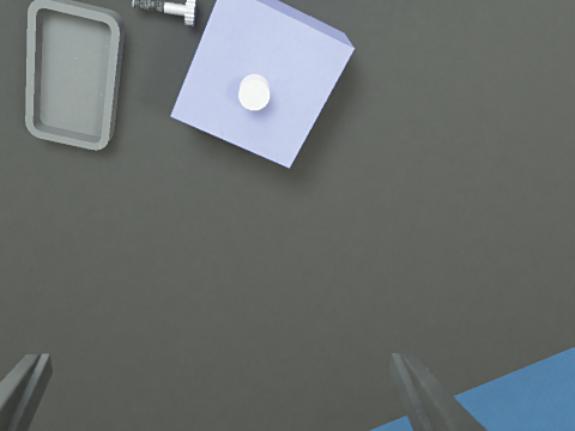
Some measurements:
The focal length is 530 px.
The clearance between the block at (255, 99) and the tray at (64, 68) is 51 millimetres.
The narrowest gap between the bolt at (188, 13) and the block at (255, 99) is 10 millimetres.
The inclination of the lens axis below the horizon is 60 deg.
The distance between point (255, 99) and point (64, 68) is 169 millimetres.
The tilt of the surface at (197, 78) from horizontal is 0 deg.
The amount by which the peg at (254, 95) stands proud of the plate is 15 millimetres.
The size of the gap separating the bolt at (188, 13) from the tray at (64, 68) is 15 millimetres.
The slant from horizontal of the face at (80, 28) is 0 deg.
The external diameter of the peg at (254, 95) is 21 millimetres.
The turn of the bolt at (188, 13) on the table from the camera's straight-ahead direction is 76 deg.
